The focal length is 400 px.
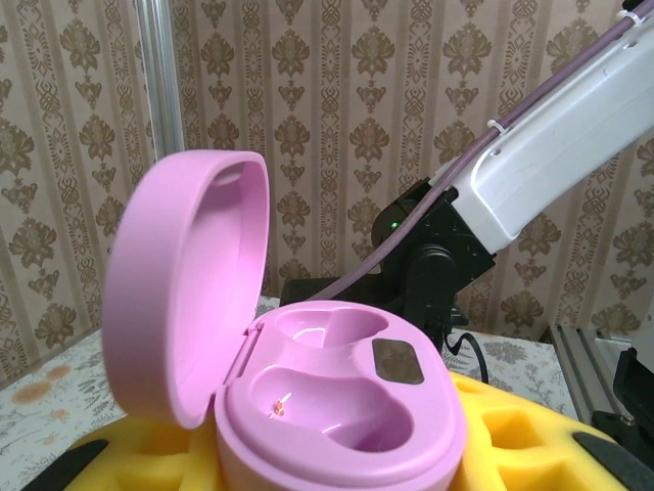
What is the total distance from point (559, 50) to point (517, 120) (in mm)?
404

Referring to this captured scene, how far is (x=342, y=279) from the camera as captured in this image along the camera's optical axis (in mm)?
290

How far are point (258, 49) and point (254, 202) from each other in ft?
2.246

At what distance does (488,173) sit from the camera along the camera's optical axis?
0.805 ft

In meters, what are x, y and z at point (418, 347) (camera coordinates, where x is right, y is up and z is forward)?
(0.017, -0.020, 0.079)

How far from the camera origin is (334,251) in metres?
0.760

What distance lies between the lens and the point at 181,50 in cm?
72.6

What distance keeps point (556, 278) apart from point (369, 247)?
31.5cm

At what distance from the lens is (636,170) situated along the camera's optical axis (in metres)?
0.564

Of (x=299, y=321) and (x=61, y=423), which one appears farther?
(x=61, y=423)

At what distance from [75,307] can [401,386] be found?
2.381 feet

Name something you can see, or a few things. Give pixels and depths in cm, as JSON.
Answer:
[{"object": "open case", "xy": [337, 410], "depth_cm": 6.6}]

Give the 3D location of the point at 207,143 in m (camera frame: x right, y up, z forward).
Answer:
(-0.239, 0.199, 0.773)

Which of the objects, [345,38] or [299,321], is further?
[345,38]

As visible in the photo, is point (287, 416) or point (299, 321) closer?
point (287, 416)

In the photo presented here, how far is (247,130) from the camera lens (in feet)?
2.416

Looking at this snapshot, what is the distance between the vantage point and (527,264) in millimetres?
653

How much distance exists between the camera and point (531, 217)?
25.6cm
